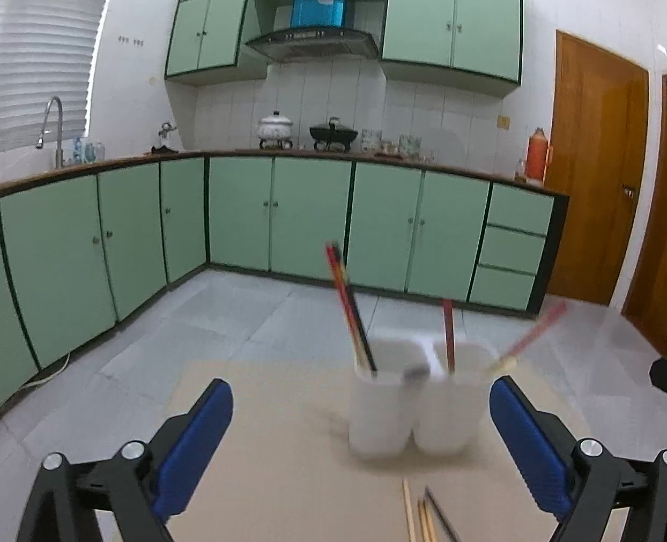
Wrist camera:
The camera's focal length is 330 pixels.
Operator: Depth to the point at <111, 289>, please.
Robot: Roughly 126cm.
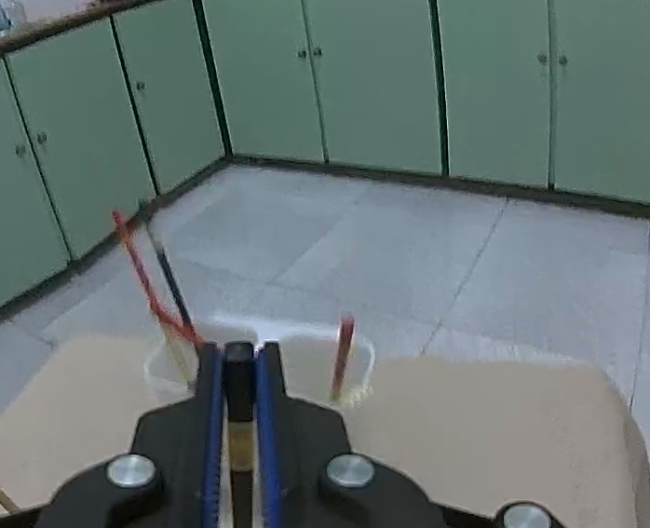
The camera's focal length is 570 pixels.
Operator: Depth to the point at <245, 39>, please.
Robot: Roughly 198cm.
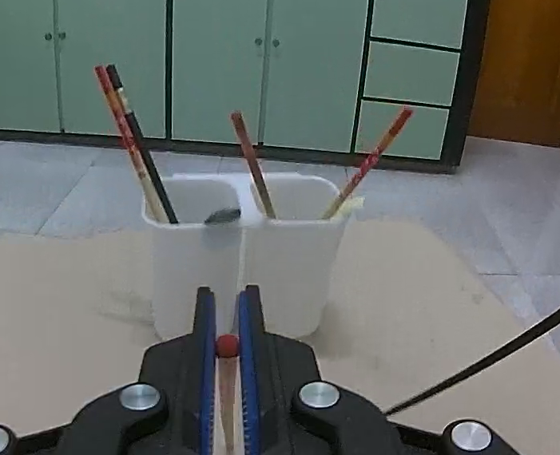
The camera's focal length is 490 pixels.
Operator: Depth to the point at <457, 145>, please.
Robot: Roughly 189cm.
